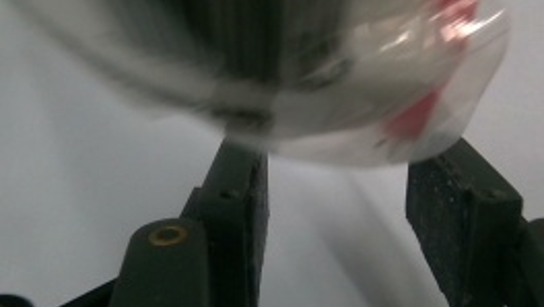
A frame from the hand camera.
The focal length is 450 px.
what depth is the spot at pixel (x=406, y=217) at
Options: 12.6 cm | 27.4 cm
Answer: 12.6 cm
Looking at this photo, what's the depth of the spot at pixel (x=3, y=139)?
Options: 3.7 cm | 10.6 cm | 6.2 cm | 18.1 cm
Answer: 18.1 cm
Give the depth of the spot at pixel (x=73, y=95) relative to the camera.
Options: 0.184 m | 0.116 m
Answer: 0.184 m
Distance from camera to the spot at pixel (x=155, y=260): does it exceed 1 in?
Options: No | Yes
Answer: Yes
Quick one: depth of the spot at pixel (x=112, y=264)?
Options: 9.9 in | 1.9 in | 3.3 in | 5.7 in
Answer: 5.7 in
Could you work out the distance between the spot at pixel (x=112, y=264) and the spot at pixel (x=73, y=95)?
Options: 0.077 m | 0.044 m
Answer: 0.077 m
